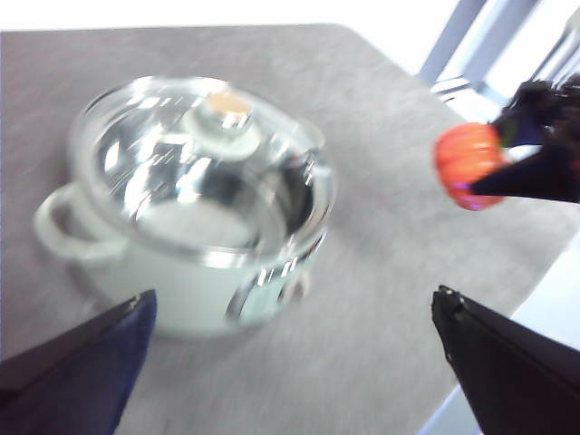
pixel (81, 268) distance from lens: 382 mm.
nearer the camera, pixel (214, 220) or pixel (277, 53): Pixel (214, 220).
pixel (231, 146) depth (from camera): 356 mm.
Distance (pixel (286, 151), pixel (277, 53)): 535 mm.
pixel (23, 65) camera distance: 603 mm.
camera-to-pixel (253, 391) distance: 392 mm.
